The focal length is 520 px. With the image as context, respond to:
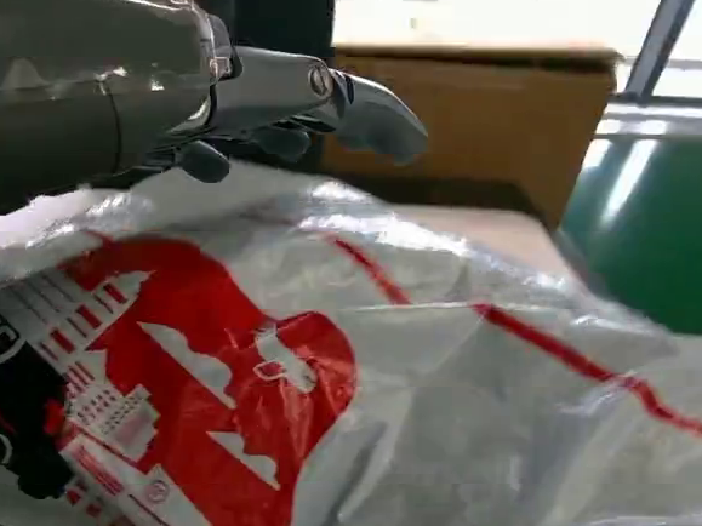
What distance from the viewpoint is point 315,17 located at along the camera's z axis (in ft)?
0.888

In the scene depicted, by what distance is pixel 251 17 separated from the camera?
0.268m

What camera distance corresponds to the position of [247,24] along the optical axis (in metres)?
0.269

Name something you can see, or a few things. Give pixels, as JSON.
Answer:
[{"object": "crinkled parcel", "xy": [381, 404]}]

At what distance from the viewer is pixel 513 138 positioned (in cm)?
39.2

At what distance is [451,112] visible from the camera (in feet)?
1.240

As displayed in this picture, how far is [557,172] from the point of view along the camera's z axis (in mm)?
408

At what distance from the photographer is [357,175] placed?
38.5 centimetres

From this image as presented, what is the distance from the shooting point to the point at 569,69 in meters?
0.379
